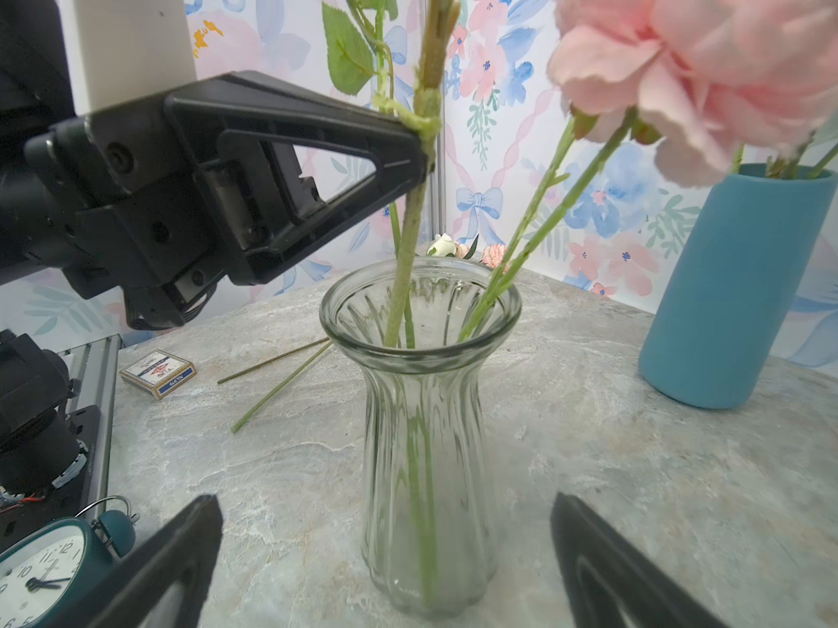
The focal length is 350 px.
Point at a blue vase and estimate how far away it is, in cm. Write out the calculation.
Pixel: (743, 260)
Edge pixels: (684, 402), (777, 179)
Span in the image = √((777 − 684)² + (402 − 179)²) = 242 px
Actual span ≈ 20.8 cm
Distance from the camera = focal length × actual span ÷ span in the image = 350 × 20.8 ÷ 242 = 30.1 cm
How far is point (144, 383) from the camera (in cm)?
47.8
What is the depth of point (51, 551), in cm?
26.7
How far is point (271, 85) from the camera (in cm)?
12.0
